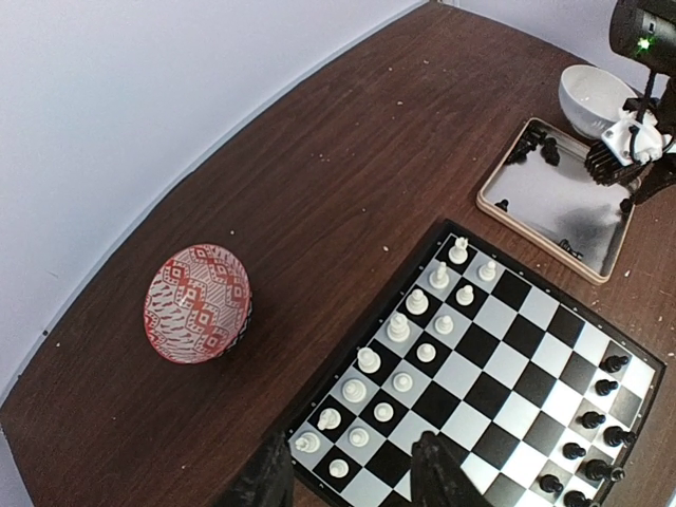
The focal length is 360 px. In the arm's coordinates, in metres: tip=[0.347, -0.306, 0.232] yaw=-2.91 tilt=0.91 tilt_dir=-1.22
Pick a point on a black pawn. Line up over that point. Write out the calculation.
Black pawn: pixel (604, 386)
Going straight down, the gripper lands at: (386, 438)
Offset right in the image ≈ 0.200 m
Offset up in the image ≈ 0.024 m
Image right, in the arm's axes = (cos(yaw), sin(yaw)) = (cos(-2.91), sin(-2.91)) = (-0.973, -0.230)
Image up, in the arm's axes = (-sin(yaw), cos(yaw)) = (0.230, -0.973)
Move = offset right · image right + offset up · image up = 0.200 · (-0.973, -0.230) + 0.024 · (0.230, -0.973) = (-0.189, -0.069) m
Target = tip + move = (0.347, -0.306) + (-0.189, -0.069) = (0.158, -0.375) m
Distance to move = √((-0.189)² + (-0.069)²) = 0.201 m
Lined up to begin with (within 0.02 m)? 0.201 ≥ 0.02, so no
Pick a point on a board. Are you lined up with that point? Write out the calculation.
Board: pixel (505, 391)
Going straight down, the gripper lands at: (386, 438)
Offset right in the image ≈ 0.102 m
Offset up in the image ≈ 0.033 m
Image right, in the arm's axes = (cos(yaw), sin(yaw)) = (cos(-2.91), sin(-2.91)) = (-0.973, -0.230)
Image up, in the arm's axes = (-sin(yaw), cos(yaw)) = (0.230, -0.973)
Move = offset right · image right + offset up · image up = 0.102 · (-0.973, -0.230) + 0.033 · (0.230, -0.973) = (-0.092, -0.056) m
Target = tip + move = (0.347, -0.306) + (-0.092, -0.056) = (0.255, -0.362) m
Distance to move = √((-0.092)² + (-0.056)²) = 0.108 m
Lined up (within 0.02 m)? 0.108 ≥ 0.02, so no
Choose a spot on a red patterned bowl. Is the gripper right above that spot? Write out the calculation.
Red patterned bowl: pixel (198, 300)
Going straight down, the gripper lands at: (386, 438)
Offset right in the image ≈ -0.196 m
Offset up in the image ≈ 0.132 m
Image right, in the arm's axes = (cos(yaw), sin(yaw)) = (cos(-2.91), sin(-2.91)) = (-0.973, -0.230)
Image up, in the arm's axes = (-sin(yaw), cos(yaw)) = (0.230, -0.973)
Move = offset right · image right + offset up · image up = -0.196 · (-0.973, -0.230) + 0.132 · (0.230, -0.973) = (0.221, -0.083) m
Target = tip + move = (0.347, -0.306) + (0.221, -0.083) = (0.568, -0.389) m
Distance to move = √(0.221² + (-0.083)²) = 0.236 m
Lined up (within 0.02 m)? 0.236 ≥ 0.02, so no
